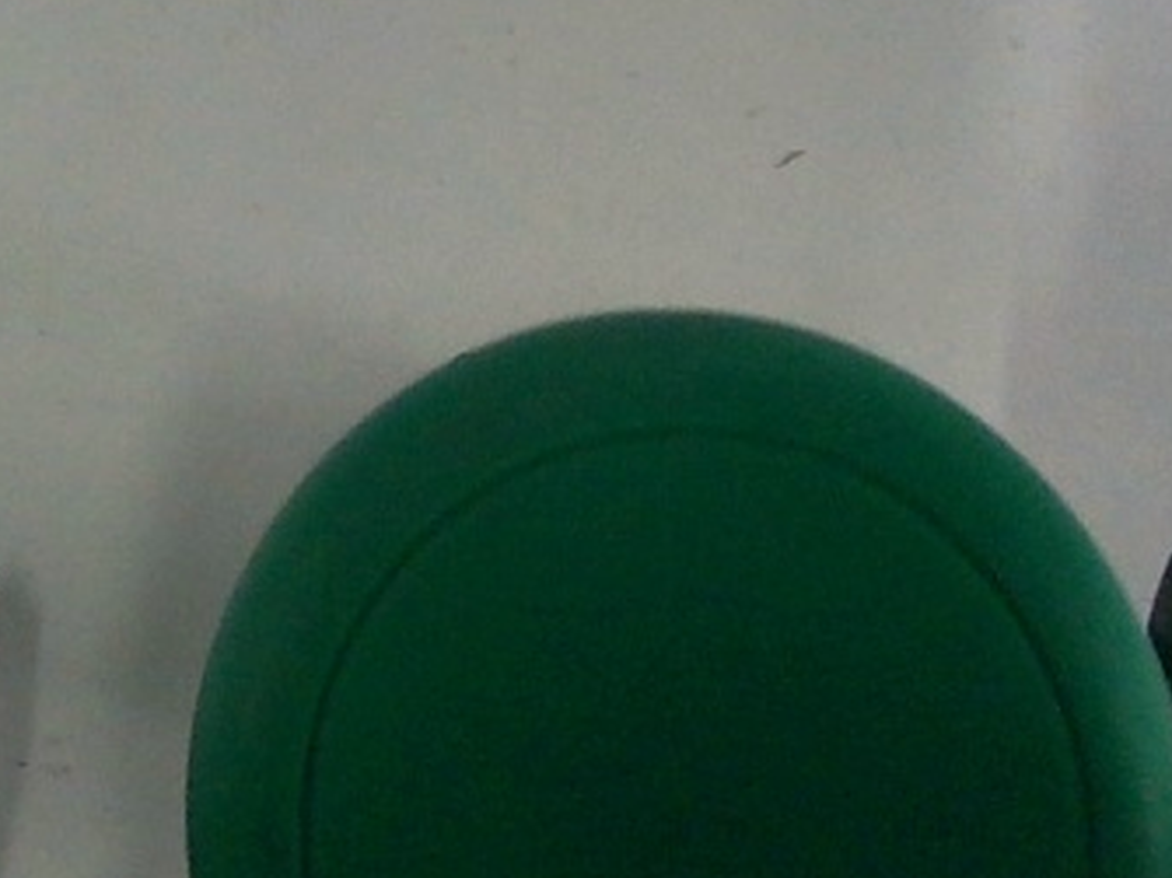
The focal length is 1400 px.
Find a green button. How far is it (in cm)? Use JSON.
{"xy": [676, 704], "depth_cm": 6.6}
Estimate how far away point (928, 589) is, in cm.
6.7
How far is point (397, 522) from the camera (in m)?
0.069
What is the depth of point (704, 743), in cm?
6.6
